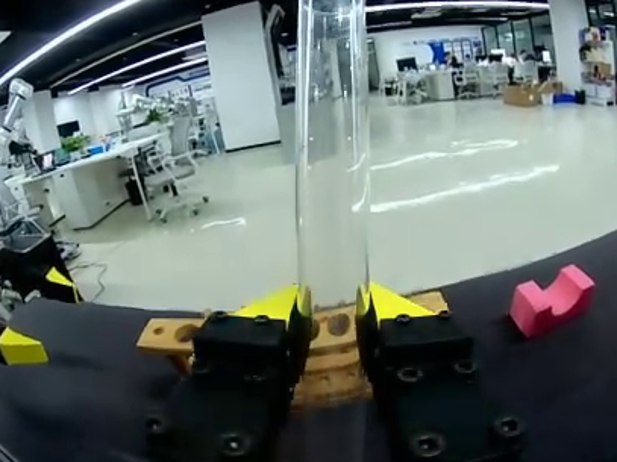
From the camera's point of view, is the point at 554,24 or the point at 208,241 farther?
the point at 554,24

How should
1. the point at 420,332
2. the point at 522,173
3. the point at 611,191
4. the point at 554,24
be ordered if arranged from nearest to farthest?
1. the point at 420,332
2. the point at 611,191
3. the point at 522,173
4. the point at 554,24

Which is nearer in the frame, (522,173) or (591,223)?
(591,223)

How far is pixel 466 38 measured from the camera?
463.3 cm

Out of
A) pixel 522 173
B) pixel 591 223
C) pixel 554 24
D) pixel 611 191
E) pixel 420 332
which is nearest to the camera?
pixel 420 332

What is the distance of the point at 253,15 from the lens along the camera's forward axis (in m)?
4.018

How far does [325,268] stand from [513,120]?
16.299ft

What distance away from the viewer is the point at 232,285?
1.862 metres

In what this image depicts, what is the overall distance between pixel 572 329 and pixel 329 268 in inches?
11.45

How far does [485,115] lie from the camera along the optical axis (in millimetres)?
4159

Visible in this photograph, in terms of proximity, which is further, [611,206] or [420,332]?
[611,206]

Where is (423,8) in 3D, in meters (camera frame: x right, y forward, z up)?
(2.009, 4.410, 3.912)

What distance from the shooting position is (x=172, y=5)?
11.637 ft

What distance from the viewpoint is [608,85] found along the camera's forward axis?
324.0cm

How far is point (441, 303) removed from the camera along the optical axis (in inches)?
8.29

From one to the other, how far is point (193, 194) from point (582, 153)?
13.972 ft

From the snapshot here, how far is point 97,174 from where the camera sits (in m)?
3.123

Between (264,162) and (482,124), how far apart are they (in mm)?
3081

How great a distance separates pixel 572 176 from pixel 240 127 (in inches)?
179.02

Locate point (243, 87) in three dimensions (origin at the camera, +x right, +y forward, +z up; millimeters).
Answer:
(-1054, 4533, 2179)

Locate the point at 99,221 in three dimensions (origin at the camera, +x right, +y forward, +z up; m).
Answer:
(-2.435, 3.167, -0.015)

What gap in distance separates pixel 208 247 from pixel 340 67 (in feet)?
7.762

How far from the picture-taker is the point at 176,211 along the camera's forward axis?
311.4 cm
